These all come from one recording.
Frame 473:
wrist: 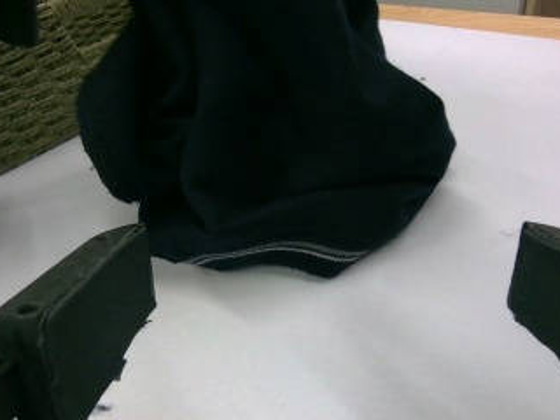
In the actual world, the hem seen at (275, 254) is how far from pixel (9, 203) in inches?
Close to 10.9 inches.

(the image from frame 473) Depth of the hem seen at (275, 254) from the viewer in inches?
8.4 inches, roughly.

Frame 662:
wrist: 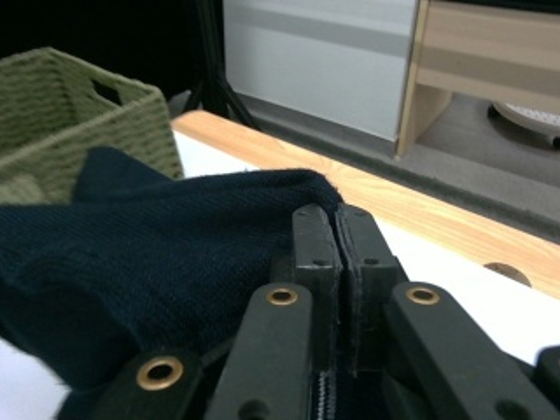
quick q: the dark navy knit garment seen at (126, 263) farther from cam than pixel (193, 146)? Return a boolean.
false

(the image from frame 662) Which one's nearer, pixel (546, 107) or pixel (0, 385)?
It's pixel (0, 385).

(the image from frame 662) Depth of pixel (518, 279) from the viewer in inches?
The camera is 14.5 inches from pixel (518, 279).

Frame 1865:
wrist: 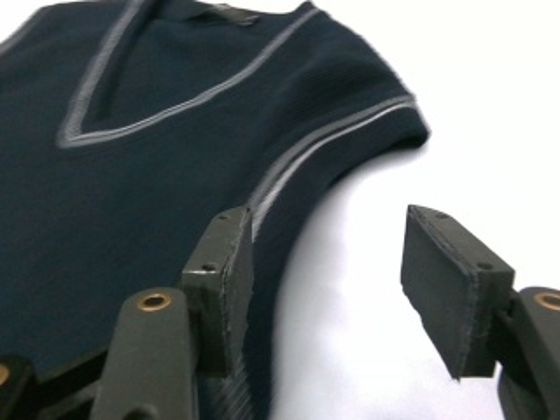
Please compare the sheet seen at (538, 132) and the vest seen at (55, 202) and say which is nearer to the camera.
The closer one is the sheet.

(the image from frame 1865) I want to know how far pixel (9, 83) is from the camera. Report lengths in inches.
Somewhere near 12.4 inches.

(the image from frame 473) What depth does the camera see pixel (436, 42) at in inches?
It's 14.7 inches away.

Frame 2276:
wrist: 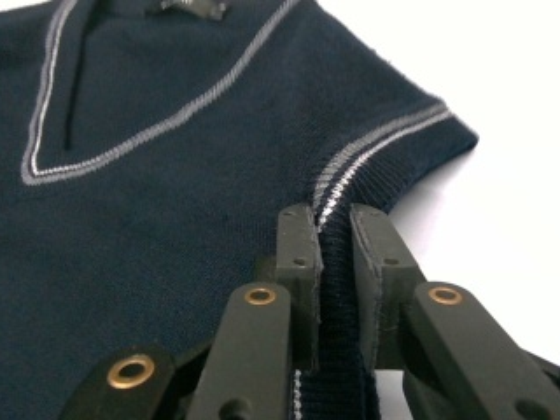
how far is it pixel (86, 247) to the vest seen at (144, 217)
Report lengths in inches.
Best guess: 1.2 inches.

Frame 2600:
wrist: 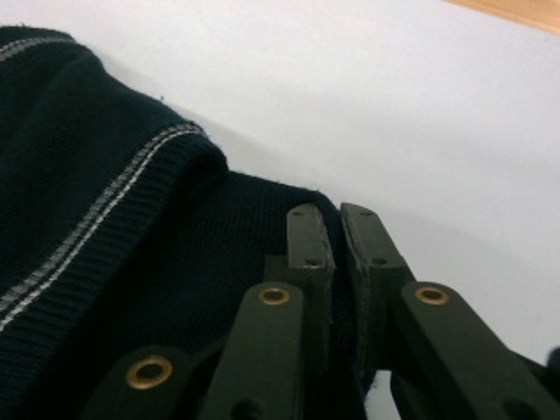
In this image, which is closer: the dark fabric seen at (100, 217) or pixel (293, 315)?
It's pixel (293, 315).

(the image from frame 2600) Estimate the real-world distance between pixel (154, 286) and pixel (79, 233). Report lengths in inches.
About 1.0 inches, straight-line.

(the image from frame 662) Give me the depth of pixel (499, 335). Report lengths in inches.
Close to 12.0 inches.

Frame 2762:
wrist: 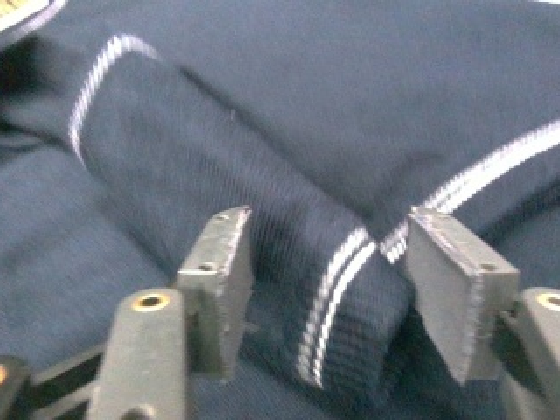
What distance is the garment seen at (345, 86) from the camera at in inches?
I'd estimate 7.7 inches.

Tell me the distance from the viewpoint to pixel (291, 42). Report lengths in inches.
It's 9.2 inches away.

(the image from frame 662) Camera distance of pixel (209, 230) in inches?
About 5.4 inches from the camera.

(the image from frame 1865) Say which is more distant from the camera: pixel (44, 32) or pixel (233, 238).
That would be pixel (44, 32).

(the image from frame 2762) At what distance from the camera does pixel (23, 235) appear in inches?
7.4 inches, roughly.

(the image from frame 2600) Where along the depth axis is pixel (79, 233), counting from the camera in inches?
I'd estimate 3.8 inches.

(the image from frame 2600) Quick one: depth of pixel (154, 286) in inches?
Approximately 4.3 inches.

